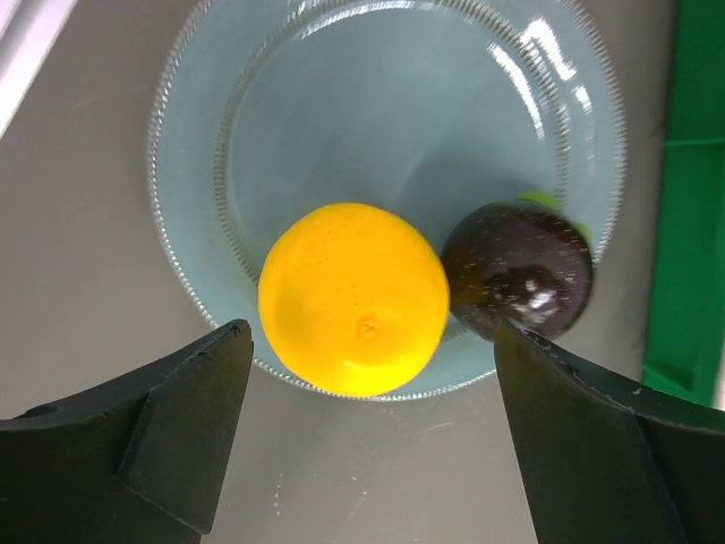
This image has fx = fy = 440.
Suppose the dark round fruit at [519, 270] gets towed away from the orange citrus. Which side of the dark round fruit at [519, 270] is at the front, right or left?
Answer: right
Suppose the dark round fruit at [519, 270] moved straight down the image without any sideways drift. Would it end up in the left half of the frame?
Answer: no
